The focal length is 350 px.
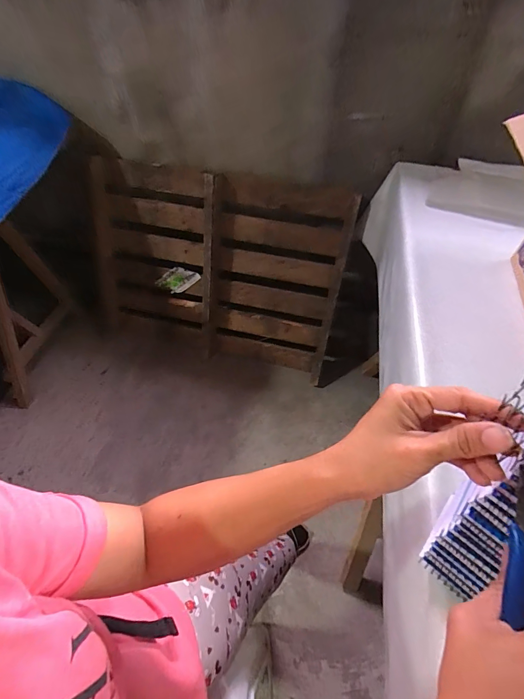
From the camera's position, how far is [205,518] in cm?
28.6

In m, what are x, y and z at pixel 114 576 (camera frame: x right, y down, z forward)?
(-0.119, 0.183, 0.279)

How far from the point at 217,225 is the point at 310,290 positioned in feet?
1.363

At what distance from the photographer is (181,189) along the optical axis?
47.35 inches

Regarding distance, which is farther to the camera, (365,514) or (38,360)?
(38,360)

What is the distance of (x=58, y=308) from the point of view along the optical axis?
141.2 centimetres

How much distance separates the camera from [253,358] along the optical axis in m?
1.477

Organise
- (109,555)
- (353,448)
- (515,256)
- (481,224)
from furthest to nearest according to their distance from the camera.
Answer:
(481,224)
(515,256)
(109,555)
(353,448)

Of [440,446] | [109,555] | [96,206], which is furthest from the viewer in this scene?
[96,206]

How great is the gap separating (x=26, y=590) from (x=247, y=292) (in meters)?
1.212

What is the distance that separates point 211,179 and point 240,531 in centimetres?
111.1

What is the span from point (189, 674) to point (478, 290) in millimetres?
678

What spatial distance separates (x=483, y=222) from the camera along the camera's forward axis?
29.58 inches

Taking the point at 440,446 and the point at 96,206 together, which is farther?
the point at 96,206

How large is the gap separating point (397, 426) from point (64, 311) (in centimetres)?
152.3

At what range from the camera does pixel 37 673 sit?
194 millimetres

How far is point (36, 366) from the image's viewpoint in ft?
4.387

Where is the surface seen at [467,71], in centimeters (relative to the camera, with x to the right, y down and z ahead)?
(51.3, -69.1, 86.3)

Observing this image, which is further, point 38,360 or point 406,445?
point 38,360

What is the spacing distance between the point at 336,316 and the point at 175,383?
2.322 feet

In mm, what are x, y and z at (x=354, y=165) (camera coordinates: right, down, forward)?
(277, -555, 1043)

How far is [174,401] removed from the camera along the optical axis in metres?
1.383

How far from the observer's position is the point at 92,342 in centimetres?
144.3
